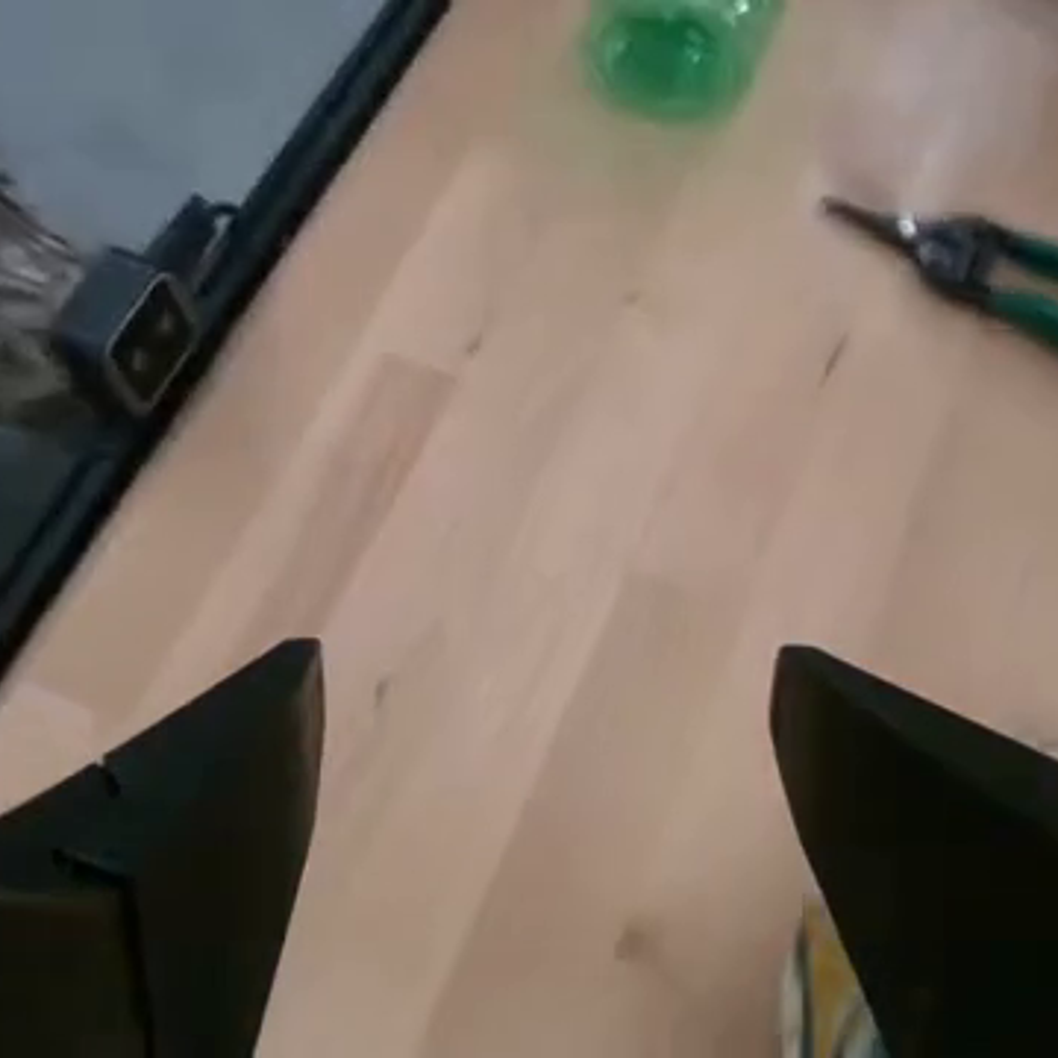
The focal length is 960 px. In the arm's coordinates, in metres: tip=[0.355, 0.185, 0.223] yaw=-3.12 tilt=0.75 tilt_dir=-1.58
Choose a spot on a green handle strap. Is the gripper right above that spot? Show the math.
Green handle strap: pixel (1024, 310)
Spot straight below the gripper: (482, 838)
Gap right in the image: about 0.230 m
Gap up in the image: about 0.212 m
Image right, in the arm's axes = (cos(yaw), sin(yaw)) = (cos(-3.12), sin(-3.12)) = (-1.000, -0.022)
Image up, in the arm's axes = (-sin(yaw), cos(yaw)) = (0.022, -1.000)
Move = gap right * image right + gap up * image up = 0.230 * (-1.000, -0.022) + 0.212 * (0.022, -1.000) = (-0.225, -0.217) m
New position = tip + move = (0.355, 0.185) + (-0.225, -0.217) = (0.130, -0.032) m
Length of the move = sqrt((-0.225)^2 + (-0.217)^2) = 0.313 m
Lined up (within 0.02 m)? 0.313 >= 0.02, so no
